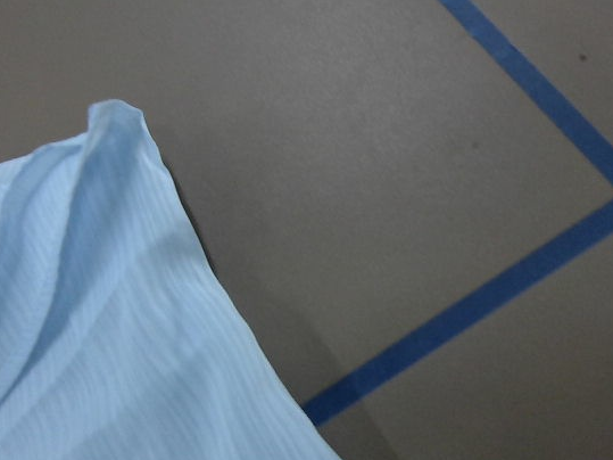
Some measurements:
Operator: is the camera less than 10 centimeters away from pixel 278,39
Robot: no
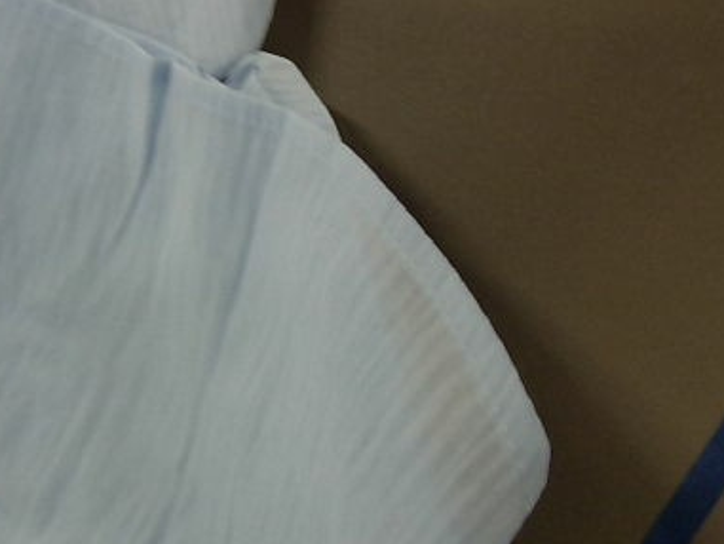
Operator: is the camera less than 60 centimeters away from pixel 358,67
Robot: yes
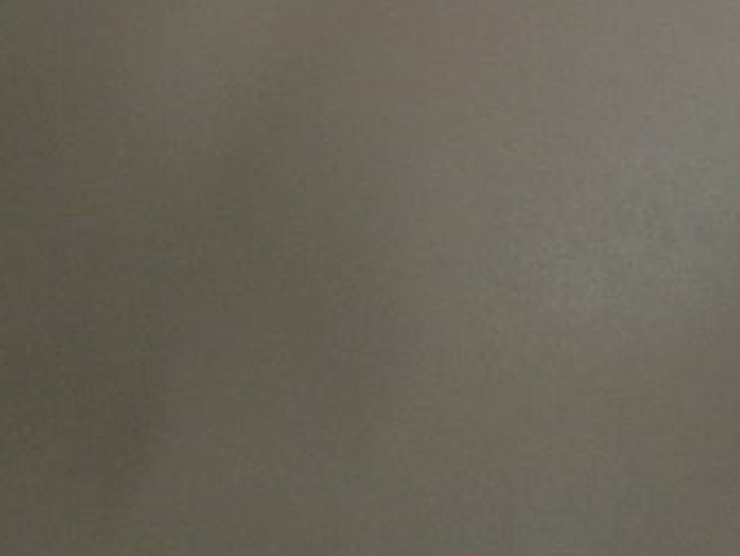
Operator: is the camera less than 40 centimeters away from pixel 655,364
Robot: yes
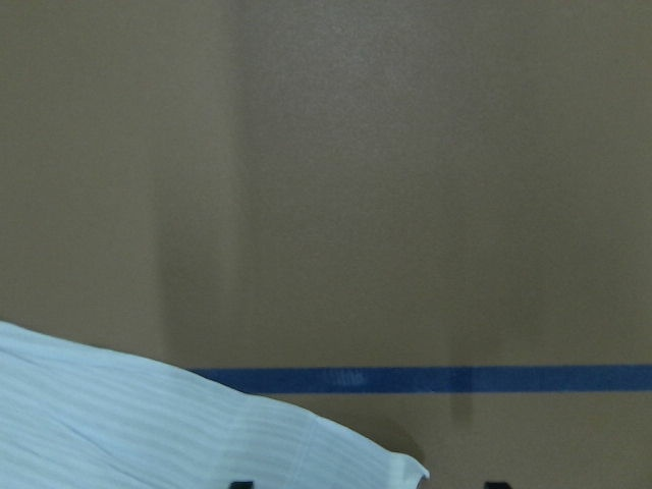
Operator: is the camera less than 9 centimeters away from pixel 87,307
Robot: no
